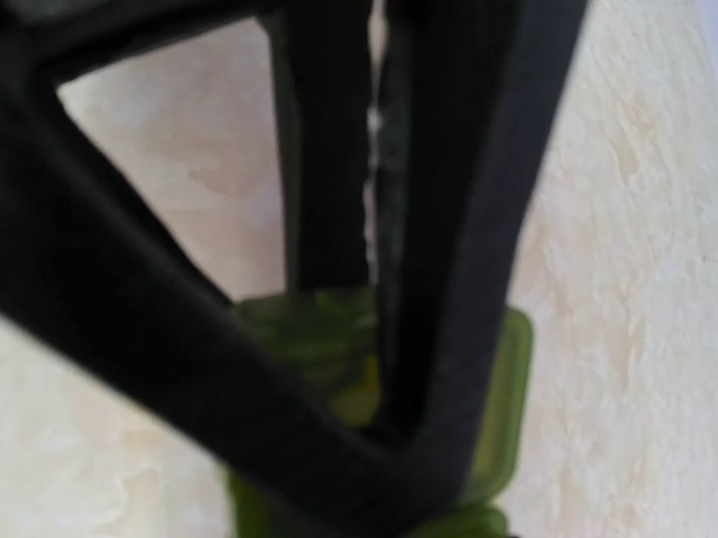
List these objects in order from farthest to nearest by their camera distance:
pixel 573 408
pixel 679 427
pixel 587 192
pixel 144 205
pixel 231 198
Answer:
pixel 679 427 → pixel 587 192 → pixel 573 408 → pixel 231 198 → pixel 144 205

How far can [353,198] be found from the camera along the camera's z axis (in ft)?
0.283

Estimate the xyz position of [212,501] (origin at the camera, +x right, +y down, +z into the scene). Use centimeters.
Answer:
(-4.3, 7.0, 16.4)

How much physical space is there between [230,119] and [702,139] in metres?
0.387

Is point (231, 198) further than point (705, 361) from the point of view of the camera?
No

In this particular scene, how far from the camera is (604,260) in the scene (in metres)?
0.294

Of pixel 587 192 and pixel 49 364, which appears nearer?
pixel 49 364

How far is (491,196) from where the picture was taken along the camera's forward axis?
4.8 cm

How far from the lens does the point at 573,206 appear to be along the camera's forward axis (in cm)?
28.5

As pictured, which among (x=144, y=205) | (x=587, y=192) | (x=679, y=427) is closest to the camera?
(x=144, y=205)

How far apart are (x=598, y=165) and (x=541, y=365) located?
0.418 feet

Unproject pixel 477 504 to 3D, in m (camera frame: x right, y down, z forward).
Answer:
(0.017, 0.033, 0.076)

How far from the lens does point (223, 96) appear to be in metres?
0.187

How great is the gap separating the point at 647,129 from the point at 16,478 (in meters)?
0.387

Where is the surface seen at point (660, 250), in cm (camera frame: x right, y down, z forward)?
(19.1, -1.2, 33.1)

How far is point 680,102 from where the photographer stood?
38.9 centimetres

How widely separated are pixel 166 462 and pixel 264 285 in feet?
0.207

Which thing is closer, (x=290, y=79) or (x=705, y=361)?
(x=290, y=79)

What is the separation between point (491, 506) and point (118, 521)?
0.387 ft

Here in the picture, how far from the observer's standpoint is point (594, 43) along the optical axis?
330 mm

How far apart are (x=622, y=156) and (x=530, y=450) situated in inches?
7.44

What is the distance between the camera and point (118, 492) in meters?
0.149

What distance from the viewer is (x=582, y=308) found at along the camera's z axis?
0.907 ft
